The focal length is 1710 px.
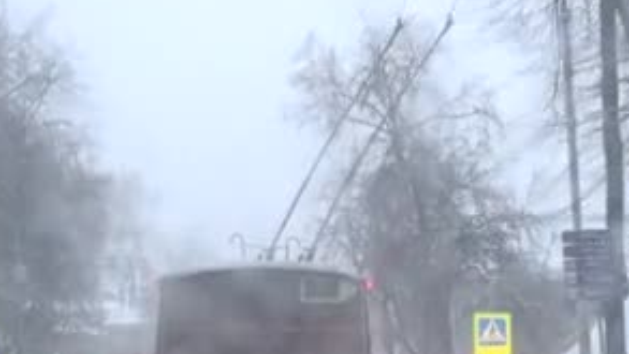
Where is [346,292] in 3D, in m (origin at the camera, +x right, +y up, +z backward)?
(0.37, -1.34, -19.68)

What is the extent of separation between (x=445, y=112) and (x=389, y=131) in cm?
379

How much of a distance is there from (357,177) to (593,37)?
23.5 metres

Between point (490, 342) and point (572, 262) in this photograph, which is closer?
point (572, 262)

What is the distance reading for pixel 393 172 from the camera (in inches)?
1780

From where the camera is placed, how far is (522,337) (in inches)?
2171

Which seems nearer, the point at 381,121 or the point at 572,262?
the point at 572,262

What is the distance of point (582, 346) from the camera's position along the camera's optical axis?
3218 cm

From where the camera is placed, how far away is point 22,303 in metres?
49.5

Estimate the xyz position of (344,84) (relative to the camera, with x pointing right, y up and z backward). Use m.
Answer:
(0.82, 2.52, -46.71)

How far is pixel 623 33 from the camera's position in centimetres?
2015

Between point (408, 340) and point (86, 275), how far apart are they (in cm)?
1195

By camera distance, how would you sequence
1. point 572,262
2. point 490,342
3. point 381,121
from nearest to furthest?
point 572,262, point 490,342, point 381,121

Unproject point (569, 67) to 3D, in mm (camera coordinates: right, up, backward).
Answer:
(3186, 1365, -21263)

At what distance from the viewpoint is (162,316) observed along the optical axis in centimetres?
1937

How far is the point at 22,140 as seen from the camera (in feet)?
154

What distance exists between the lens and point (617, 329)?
78.4 feet

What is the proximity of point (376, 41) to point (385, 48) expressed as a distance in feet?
39.9

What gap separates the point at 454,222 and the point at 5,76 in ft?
42.4

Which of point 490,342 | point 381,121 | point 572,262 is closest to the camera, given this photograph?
point 572,262

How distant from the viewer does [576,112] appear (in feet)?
74.0

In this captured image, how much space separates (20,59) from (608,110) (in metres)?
29.2
